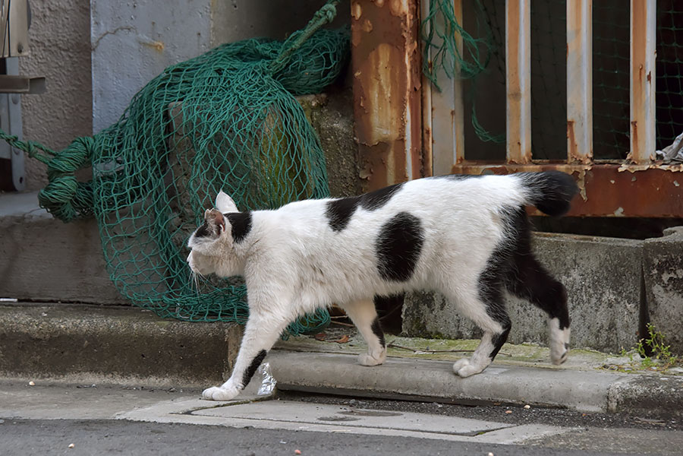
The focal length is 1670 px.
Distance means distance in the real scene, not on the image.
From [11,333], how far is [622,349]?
3498 millimetres

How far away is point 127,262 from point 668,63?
6033 millimetres

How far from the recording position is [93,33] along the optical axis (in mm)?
11875

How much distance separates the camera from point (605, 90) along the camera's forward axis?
49.4 feet

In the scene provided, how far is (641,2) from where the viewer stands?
973 cm

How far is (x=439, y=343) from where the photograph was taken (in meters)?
9.85

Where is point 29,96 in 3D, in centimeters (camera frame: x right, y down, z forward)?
(-241, -101, 1295)

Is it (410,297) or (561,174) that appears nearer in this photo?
(561,174)

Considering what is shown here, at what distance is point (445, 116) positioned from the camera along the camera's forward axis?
10.7 metres

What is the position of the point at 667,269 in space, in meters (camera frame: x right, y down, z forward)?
(1.68, 0.21, 8.65)

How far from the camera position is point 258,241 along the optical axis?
27.0 feet

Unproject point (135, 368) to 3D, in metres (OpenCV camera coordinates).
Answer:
(-1.16, 0.79, 9.46)

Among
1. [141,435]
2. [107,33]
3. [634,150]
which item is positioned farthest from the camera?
[107,33]

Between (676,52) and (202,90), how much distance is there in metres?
5.36

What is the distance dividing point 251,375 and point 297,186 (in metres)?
2.34

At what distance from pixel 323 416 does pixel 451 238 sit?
3.40 ft

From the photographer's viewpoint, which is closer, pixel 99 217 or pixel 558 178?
pixel 558 178

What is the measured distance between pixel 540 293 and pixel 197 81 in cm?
292

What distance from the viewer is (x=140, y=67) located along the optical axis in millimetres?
11680

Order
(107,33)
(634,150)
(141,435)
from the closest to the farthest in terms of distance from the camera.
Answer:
1. (141,435)
2. (634,150)
3. (107,33)

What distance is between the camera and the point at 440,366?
8.69 meters

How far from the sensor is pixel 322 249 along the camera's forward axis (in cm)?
819

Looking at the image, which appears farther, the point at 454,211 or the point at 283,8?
the point at 283,8
